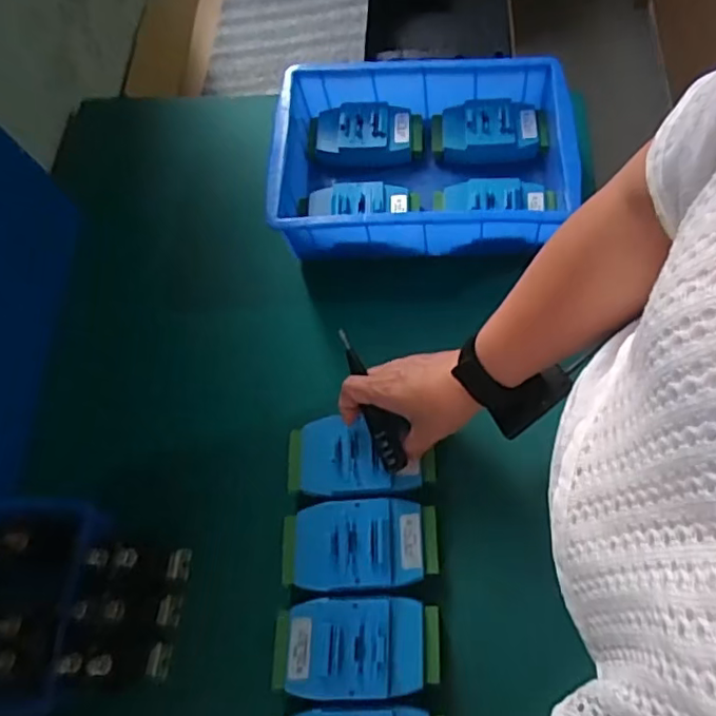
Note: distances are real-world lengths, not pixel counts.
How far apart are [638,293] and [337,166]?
0.392 meters

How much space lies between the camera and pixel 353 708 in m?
0.482

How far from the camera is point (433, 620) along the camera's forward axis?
0.509 metres

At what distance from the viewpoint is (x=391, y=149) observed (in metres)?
0.659

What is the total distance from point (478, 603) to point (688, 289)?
0.415 metres

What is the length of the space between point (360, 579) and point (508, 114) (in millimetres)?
475

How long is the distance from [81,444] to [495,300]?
408 millimetres

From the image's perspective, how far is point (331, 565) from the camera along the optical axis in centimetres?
52.0

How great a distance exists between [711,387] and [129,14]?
1.046 metres

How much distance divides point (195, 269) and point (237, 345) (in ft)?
0.306

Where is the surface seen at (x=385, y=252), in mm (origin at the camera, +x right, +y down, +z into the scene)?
(30, -110, 634)

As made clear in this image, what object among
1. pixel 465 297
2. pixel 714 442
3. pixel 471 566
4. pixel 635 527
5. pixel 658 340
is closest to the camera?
pixel 714 442

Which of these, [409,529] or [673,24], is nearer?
[409,529]

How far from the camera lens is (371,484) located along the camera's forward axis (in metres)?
0.533

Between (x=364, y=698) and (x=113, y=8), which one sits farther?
(x=113, y=8)

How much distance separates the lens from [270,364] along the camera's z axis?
65.1 cm

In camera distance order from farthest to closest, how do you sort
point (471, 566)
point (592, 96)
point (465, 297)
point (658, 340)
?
point (592, 96), point (465, 297), point (471, 566), point (658, 340)

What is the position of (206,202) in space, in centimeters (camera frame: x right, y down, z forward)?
(-16.1, -17.2, 69.8)

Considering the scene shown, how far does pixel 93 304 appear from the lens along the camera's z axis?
658mm

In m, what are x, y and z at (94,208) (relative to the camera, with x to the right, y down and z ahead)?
(-0.269, -0.160, 0.684)

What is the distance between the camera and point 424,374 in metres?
0.493

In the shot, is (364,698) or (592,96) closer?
(364,698)

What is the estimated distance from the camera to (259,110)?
73.5 centimetres
